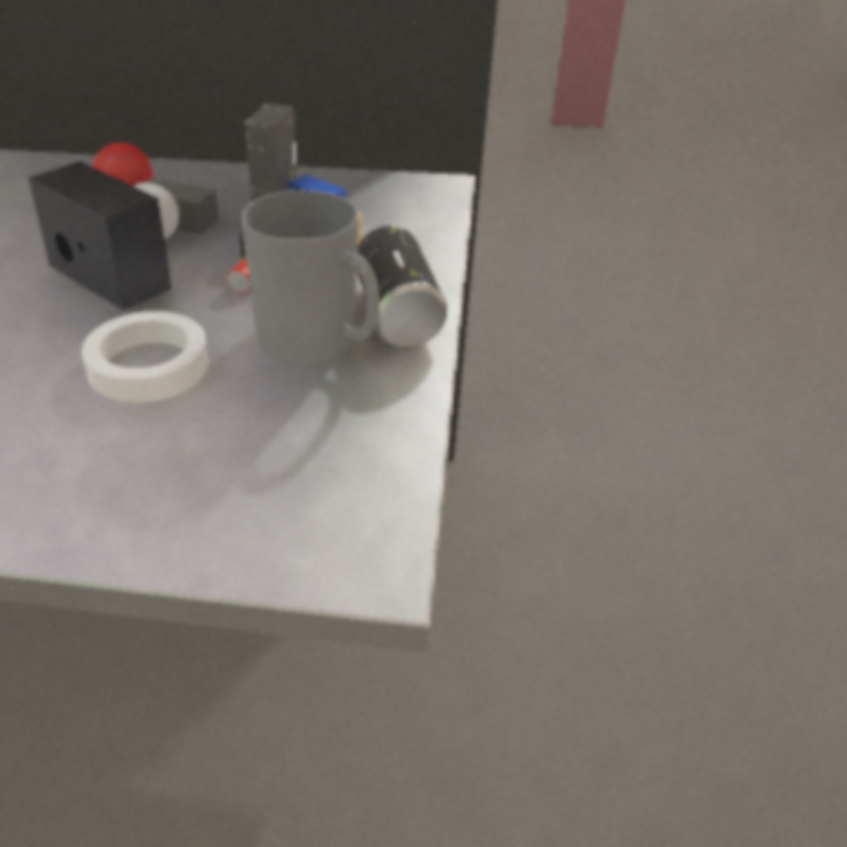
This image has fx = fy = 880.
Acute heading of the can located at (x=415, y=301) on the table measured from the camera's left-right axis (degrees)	77°
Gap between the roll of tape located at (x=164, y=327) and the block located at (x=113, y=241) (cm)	5 cm
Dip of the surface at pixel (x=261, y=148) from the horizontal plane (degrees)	90°
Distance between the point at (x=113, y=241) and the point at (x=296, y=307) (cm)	20 cm
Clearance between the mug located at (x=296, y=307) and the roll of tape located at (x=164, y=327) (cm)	5 cm
